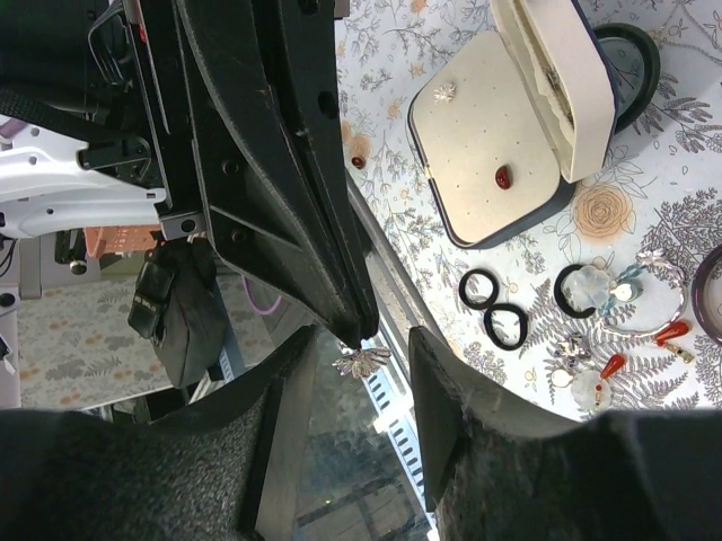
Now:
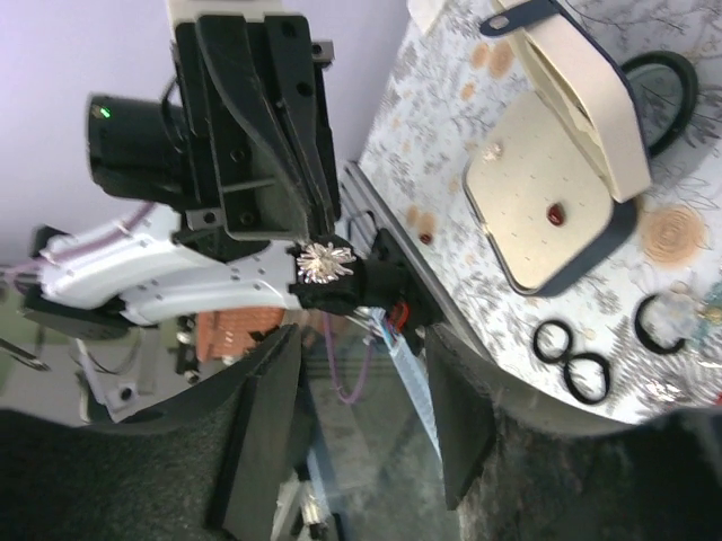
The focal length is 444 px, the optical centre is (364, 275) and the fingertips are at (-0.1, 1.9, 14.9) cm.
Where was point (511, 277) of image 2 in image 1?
[449, 228]
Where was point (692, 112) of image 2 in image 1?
[649, 101]
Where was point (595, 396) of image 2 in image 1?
[509, 341]
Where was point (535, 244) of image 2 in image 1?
[478, 200]
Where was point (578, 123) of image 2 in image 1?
[540, 87]
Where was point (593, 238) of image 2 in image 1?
[535, 208]
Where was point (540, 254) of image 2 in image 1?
[482, 212]
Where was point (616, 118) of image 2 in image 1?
[597, 120]
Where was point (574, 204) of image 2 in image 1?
[523, 170]
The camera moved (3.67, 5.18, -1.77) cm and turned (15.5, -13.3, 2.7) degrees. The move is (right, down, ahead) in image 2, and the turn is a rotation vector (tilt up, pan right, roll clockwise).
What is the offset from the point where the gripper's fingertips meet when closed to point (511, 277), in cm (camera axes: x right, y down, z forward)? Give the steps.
In image 1: (449, 228)
Lens distortion: small
With the camera's turn undone = (449, 228) rotated by (-15.5, 13.3, -2.7) degrees = (565, 344)
Parallax in y = 344 - 277 = 67 px
Pixels from centre = 344 - 275 = 69 px
Depth = (focal length · move down - pixels from centre · move ahead) / parallax = (444 · 5.18 - 69 · (-1.77)) / 67 = (2299.92 - (-122.13)) / 67 = 2422.05 / 67 = 36.2 cm
Right of the camera = (x - centre x) · depth / focal length = (511 - 364) · 36.2 / 444 = 12.0 cm
Down from the camera = (y - centre y) · depth / focal length = (277 - 275) · 36.2 / 444 = 0.2 cm
From the fingertips = (right, down, depth) - fingertips = (12.0, 0.2, 36.2) - (-0.1, 1.9, 14.9) = (12.1, -1.7, 21.3) cm
Between the fingers? no
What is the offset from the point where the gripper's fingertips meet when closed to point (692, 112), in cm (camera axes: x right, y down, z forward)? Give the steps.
In image 1: (649, 101)
Lens distortion: small
With the camera's turn undone = (649, 101) rotated by (-15.5, 13.3, -2.7) degrees = (784, 192)
Parallax in x = 784 - 692 = 92 px
Pixels from centre = 784 - 364 = 420 px
Depth = (focal length · move right - pixels from centre · move ahead) / parallax = (444 · 3.67 - 420 · (-1.77)) / 92 = (1629.48 - (-743.4)) / 92 = 2372.88 / 92 = 25.8 cm
Right of the camera ≈ 19.3 cm
Down from the camera ≈ -9.7 cm
From the fingertips = (right, down, depth) - fingertips = (19.3, -9.7, 25.8) - (-0.1, 1.9, 14.9) = (19.4, -11.6, 10.9) cm
Between the fingers? no
